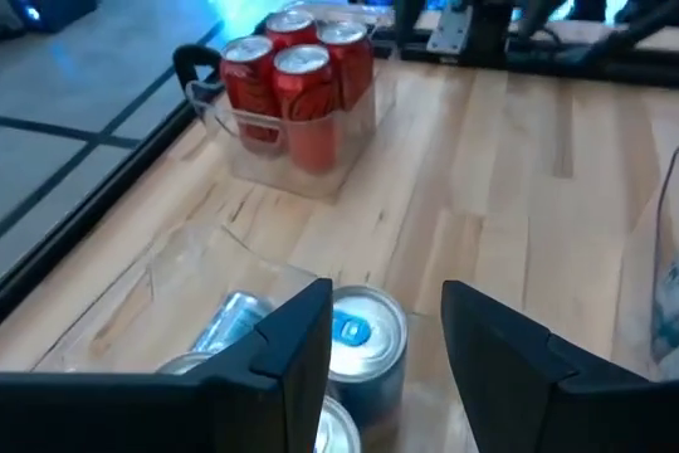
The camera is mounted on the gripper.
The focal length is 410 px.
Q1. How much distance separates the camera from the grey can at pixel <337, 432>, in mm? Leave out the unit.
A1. 168

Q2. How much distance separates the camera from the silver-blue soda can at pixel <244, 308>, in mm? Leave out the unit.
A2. 305

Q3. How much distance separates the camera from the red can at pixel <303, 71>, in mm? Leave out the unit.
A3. 389

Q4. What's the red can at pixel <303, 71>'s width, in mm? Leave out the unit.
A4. 57

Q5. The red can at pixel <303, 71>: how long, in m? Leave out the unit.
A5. 0.130

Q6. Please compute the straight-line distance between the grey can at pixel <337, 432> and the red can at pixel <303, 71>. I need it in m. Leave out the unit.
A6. 0.325

